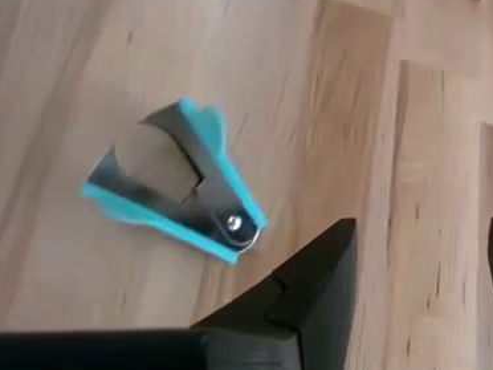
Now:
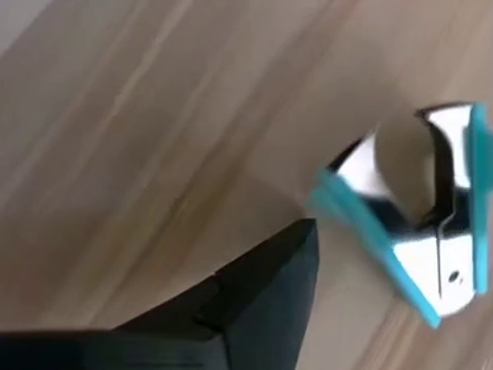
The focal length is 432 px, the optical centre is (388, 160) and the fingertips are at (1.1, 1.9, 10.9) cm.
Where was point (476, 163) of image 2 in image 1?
[201, 137]
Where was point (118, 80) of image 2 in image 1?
out of view
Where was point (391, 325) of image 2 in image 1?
[211, 276]
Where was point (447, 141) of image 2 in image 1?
[171, 131]
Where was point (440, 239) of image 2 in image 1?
[205, 201]
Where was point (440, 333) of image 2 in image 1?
[244, 266]
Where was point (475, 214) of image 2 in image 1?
[224, 173]
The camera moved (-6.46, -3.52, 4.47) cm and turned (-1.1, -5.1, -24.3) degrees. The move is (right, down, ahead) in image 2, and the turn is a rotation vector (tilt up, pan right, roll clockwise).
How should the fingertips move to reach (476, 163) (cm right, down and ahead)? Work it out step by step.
In image 1: (201, 137)
Lens distortion: small
Corrected for the turn = (201, 137) rotated by (1.1, 5.1, 24.3) degrees = (270, 65)
Shift in x = 270 - 476 = -206 px
Pixels from centre = 270 - 388 = -118 px
Depth = (focal length · move right - pixels from centre · move ahead) / shift = (432 · (-6.46) - (-118) · 4.47) / (-206) = (-2790.72 - (-527.46)) / (-206) = -2263.26 / (-206) = 11.0 cm
Right of the camera = (x - centre x) · depth / focal length = (476 - 388) · 11.0 / 432 = 2.2 cm
Down from the camera = (y - centre y) · depth / focal length = (163 - 160) · 11.0 / 432 = 0.1 cm
Offset = (right, down, depth) - fingertips = (2.2, 0.1, 11.0) - (1.1, 1.9, 10.9) = (1.1, -1.8, 0.1) cm
If I closed now, would that point be between the fingertips? maybe
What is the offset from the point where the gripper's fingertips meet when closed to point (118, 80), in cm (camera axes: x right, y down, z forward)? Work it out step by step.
In image 1: out of view, so can't triangulate
Estimated depth ≈ 9.9 cm
Right of the camera = (x - centre x) · depth / focal length = (118 - 388) · 9.9 / 432 = -6.2 cm
Down from the camera = (y - centre y) · depth / focal length = (80 - 160) · 9.9 / 432 = -1.8 cm
Offset = (right, down, depth) - fingertips = (-6.2, -1.8, 9.9) - (1.1, 1.9, 10.9) = (-7.3, -3.7, -1.0) cm
If I closed now, would that point be between the fingertips? no
